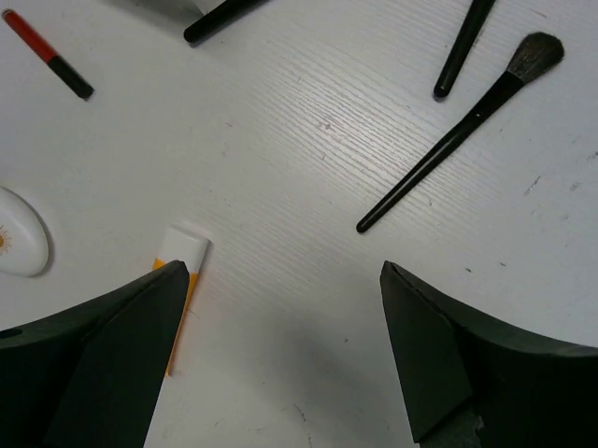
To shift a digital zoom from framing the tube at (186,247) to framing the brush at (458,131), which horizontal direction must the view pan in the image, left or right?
Right
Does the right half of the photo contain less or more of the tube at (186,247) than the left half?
Less
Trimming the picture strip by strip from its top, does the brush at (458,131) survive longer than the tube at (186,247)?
No
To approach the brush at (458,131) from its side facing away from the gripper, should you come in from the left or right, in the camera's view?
Right
